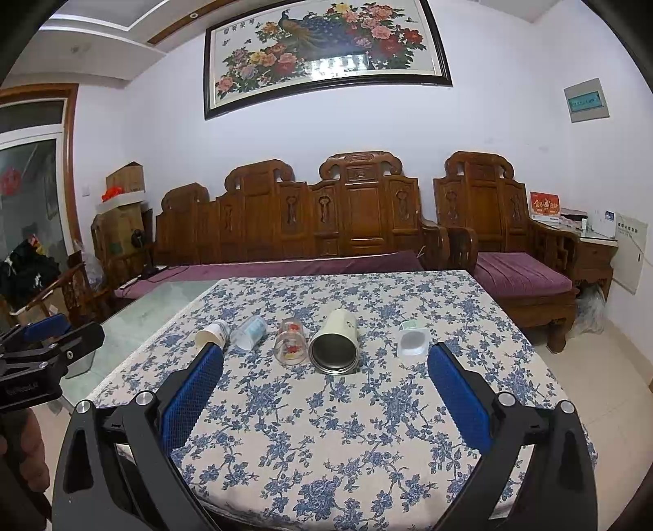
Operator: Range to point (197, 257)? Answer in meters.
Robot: 1.792 meters.
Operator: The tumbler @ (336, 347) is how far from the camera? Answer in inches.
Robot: 18.4 inches.
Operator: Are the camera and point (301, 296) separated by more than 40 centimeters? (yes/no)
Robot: Yes.
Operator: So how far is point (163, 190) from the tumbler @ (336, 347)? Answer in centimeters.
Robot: 216.5 centimeters.
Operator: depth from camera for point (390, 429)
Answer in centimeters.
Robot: 31.2 centimeters.
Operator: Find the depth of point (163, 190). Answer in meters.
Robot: 1.804 meters.
